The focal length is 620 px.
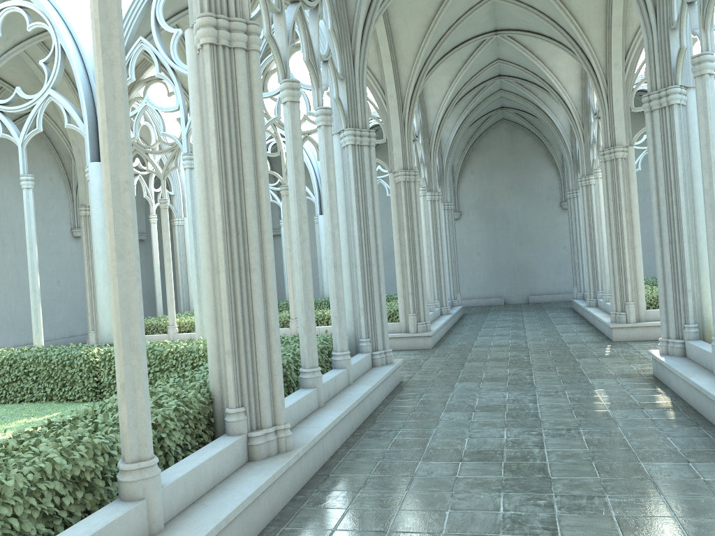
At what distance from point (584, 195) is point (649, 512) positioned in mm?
14493

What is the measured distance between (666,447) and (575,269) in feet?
52.5

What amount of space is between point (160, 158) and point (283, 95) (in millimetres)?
14261

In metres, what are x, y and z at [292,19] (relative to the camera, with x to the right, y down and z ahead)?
(-0.77, -2.94, 7.34)

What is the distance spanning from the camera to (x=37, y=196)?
2027 centimetres

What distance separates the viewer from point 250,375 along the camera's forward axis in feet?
17.0

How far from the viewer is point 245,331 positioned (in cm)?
519

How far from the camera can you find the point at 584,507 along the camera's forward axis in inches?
179

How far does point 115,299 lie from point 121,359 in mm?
367

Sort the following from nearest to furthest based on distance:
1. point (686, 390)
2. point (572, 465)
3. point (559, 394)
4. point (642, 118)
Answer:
point (572, 465) < point (686, 390) < point (559, 394) < point (642, 118)

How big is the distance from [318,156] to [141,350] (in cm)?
1159

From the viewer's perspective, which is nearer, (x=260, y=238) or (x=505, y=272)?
(x=260, y=238)

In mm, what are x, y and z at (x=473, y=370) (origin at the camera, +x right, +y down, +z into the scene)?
(2012, 1770, 10717)

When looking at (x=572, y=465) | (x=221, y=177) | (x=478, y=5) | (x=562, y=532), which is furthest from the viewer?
(x=478, y=5)

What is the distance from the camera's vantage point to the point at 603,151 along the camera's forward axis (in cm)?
1324

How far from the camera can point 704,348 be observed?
769cm

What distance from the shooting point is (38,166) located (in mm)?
20392

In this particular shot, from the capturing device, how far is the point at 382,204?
1078 inches

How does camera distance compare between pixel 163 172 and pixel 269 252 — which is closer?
pixel 269 252

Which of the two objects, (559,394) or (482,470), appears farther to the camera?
(559,394)

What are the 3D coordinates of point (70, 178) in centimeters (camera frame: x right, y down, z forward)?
(-998, -312, 2157)

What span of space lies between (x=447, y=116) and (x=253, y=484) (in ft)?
51.9

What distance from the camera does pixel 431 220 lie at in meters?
18.5
